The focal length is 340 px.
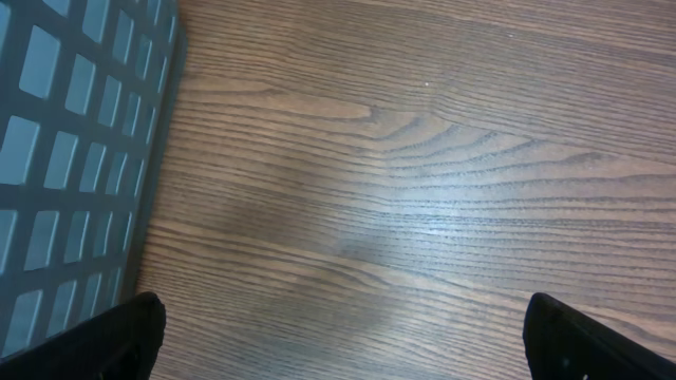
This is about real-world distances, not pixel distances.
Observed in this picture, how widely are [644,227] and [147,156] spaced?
1.248 ft

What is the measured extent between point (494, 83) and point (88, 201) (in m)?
0.296

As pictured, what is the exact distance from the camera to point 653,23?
285 mm

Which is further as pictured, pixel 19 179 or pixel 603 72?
pixel 603 72

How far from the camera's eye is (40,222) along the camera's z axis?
0.150m

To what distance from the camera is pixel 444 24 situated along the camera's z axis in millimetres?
289

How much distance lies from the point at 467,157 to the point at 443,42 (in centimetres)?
10.0

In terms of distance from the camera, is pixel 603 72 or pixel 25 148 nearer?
pixel 25 148

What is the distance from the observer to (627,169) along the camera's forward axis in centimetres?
27.3

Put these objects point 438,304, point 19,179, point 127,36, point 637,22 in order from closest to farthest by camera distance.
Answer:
point 19,179, point 127,36, point 438,304, point 637,22

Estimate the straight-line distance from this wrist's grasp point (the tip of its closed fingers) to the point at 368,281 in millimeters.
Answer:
178

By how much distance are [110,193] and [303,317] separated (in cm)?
15.8

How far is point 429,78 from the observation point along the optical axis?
28.4cm

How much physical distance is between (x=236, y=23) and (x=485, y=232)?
27.1 centimetres

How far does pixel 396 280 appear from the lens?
268 mm

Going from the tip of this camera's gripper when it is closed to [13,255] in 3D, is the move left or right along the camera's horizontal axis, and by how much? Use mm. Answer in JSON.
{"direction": "left", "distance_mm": 133}

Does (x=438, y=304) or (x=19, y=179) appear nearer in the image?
(x=19, y=179)

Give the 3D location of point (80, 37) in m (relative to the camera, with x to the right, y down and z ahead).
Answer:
(-0.120, -0.071, 0.157)

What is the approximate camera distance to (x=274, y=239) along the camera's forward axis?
273mm

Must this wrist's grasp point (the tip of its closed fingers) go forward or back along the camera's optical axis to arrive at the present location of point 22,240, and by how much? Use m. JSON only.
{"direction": "forward", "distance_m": 0.047}

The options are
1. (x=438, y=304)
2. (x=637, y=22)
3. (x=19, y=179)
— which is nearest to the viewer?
(x=19, y=179)

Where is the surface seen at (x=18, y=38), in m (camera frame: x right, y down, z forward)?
(-0.120, -0.057, 0.127)

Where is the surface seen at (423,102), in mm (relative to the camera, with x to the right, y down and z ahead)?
(68, -73, 282)

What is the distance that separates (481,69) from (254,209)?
8.66 inches

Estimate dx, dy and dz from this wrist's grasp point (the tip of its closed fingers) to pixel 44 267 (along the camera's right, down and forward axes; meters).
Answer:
(-0.136, 0.002, 0.062)

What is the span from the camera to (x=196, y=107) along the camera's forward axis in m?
0.285

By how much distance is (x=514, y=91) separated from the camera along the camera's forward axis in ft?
0.923
